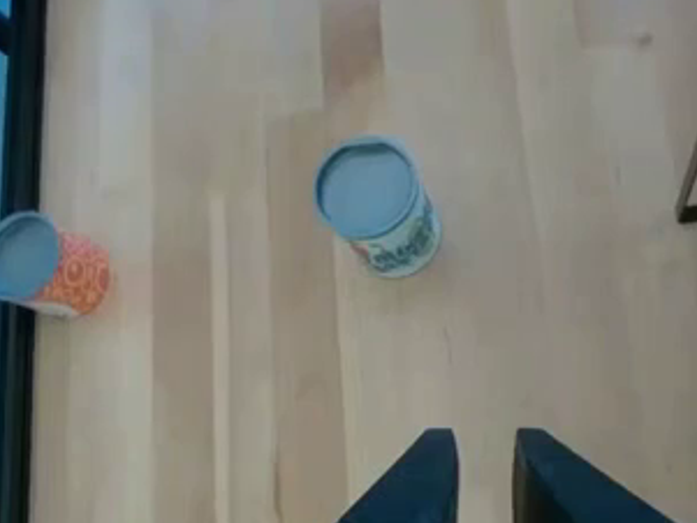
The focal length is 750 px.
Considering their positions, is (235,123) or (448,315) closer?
(448,315)

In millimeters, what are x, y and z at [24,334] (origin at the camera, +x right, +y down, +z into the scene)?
(-242, 56, 581)

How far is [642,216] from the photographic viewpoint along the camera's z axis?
48.0 centimetres

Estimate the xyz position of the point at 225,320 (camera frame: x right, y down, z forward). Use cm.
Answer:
(-8.7, 4.3, 54.6)

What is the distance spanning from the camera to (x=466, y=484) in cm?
46.1

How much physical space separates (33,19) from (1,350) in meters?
0.286

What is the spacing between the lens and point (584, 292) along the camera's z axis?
0.476m

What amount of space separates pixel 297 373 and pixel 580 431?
0.193 metres

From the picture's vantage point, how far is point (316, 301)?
53.0cm

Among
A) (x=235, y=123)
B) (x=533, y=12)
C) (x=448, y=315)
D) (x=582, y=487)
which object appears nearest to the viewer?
(x=582, y=487)

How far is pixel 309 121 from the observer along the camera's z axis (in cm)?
57.6

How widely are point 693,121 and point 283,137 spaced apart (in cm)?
29.0

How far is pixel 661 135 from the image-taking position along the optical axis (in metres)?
0.493

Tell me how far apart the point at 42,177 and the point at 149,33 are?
14.5cm

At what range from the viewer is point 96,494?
53.4 cm

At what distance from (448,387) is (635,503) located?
0.414 metres

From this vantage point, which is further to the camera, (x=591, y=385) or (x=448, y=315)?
(x=448, y=315)

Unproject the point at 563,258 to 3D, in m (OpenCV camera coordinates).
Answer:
(0.143, -0.002, 0.487)

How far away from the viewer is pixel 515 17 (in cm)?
55.2

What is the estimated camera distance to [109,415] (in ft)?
1.806

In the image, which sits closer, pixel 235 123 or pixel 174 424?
pixel 174 424

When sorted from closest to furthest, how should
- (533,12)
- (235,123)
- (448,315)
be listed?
(448,315)
(533,12)
(235,123)

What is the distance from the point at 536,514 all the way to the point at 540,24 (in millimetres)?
514
